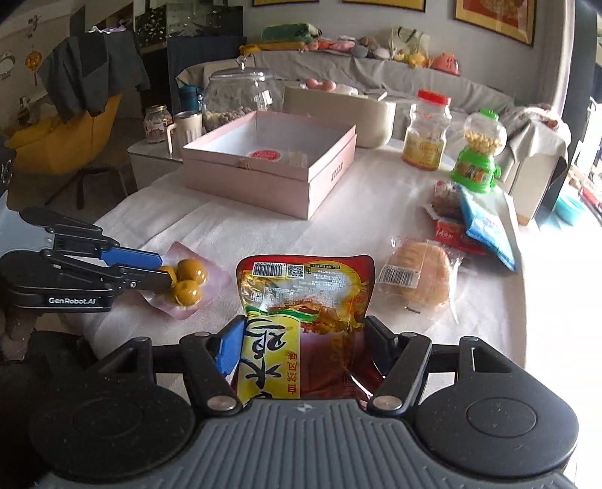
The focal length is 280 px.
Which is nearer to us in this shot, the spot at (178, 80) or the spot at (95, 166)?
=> The spot at (95, 166).
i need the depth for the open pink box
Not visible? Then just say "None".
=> ~353 millimetres.
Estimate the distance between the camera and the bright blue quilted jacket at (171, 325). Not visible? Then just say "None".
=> None
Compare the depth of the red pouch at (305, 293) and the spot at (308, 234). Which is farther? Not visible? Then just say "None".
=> The spot at (308, 234).
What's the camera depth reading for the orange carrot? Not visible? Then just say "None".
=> None
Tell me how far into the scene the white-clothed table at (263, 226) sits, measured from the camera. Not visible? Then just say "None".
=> ~324 millimetres.
